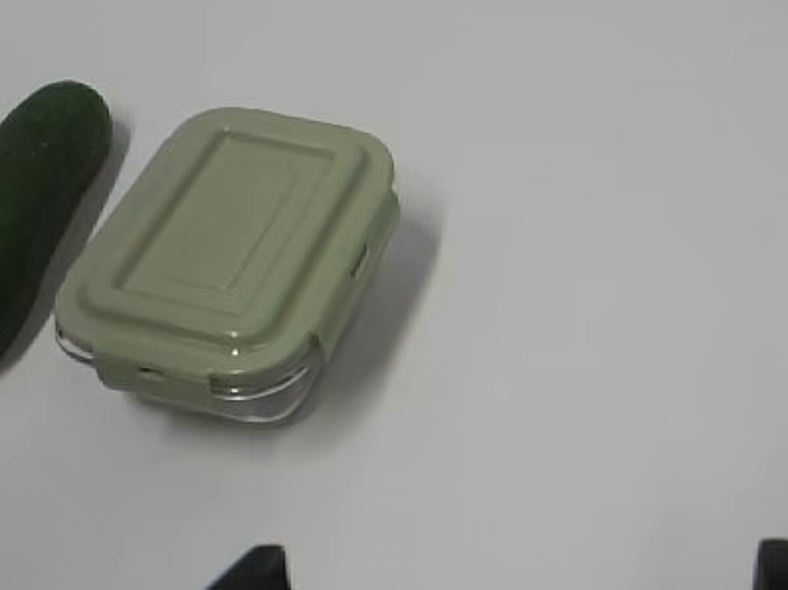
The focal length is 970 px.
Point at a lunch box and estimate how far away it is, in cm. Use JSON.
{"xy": [212, 297], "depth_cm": 34.8}
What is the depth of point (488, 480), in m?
0.380
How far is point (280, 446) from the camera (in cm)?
38.7
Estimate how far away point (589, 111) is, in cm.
50.1
